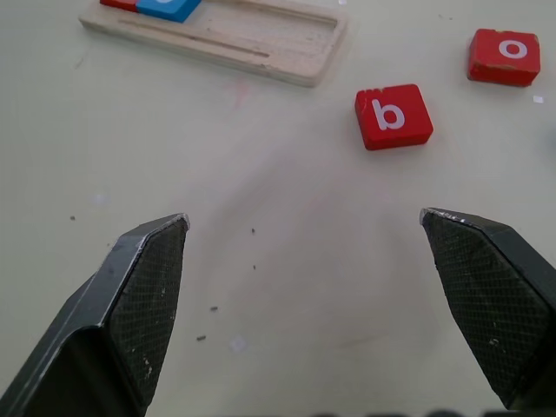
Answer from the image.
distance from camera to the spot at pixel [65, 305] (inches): 2
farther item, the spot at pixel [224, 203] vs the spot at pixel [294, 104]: spot at pixel [294, 104]
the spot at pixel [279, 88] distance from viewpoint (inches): 7
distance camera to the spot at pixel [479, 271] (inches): 3
